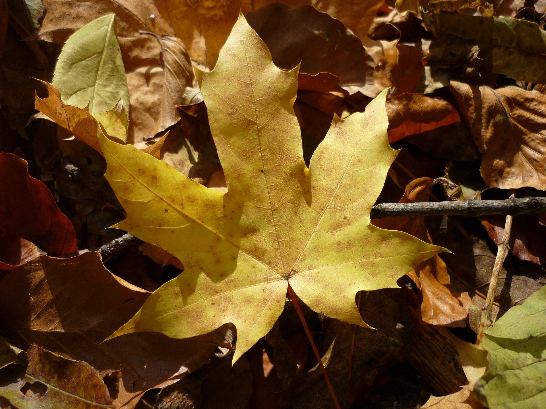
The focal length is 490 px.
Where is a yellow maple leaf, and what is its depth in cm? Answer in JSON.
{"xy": [263, 209], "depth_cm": 20.2}
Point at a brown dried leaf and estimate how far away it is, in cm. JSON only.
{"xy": [432, 268], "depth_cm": 23.7}
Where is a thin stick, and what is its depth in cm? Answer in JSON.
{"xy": [494, 277], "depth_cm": 22.8}
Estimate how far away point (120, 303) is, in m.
0.22
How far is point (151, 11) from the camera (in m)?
0.27
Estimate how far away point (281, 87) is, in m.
0.20
